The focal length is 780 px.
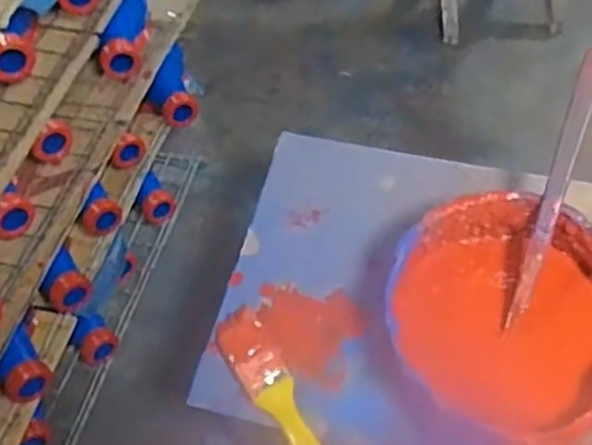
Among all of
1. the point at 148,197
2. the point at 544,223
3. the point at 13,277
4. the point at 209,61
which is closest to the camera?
the point at 544,223

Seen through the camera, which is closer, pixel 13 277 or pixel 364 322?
pixel 364 322

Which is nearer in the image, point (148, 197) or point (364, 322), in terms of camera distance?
point (364, 322)

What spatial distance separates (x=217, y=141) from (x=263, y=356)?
1.787 ft

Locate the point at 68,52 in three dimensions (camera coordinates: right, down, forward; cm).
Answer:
(-21.5, -16.1, 75.7)

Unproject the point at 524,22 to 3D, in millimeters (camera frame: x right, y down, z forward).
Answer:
(330, -287, 1120)

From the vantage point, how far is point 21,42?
663 mm

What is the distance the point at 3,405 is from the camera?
2.494 feet

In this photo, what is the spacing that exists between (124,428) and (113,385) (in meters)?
0.05

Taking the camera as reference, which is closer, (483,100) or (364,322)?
(364,322)

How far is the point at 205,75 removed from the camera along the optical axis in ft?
3.85

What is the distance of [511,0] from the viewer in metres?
1.15

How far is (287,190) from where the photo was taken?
653 millimetres

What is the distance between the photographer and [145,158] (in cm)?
92.1

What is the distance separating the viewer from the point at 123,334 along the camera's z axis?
35.86 inches

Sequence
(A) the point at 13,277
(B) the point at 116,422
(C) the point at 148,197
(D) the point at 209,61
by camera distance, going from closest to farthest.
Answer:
(A) the point at 13,277
(B) the point at 116,422
(C) the point at 148,197
(D) the point at 209,61

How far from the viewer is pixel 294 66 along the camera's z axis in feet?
3.81

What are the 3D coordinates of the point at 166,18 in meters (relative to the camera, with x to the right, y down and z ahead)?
(-0.149, -0.237, 0.922)

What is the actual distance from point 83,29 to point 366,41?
1.659 feet

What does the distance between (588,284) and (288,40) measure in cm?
76.4

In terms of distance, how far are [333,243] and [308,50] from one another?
60.2 cm

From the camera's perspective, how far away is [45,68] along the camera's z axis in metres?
0.75

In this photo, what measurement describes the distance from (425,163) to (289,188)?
4.49 inches
